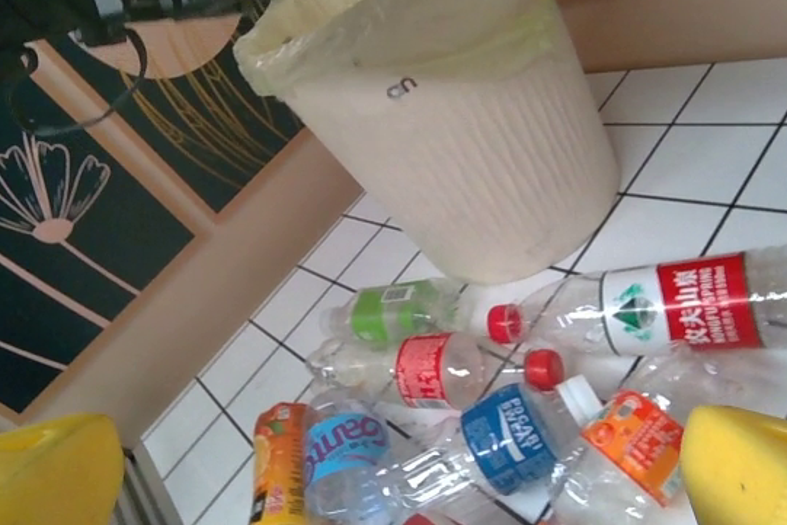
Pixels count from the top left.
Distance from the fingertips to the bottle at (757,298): 33 centimeters.
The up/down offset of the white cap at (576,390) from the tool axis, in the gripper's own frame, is 19 centimeters down.
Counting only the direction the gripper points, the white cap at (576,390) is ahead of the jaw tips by 22 centimeters.
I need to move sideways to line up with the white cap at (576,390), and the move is 12 centimeters to the right.
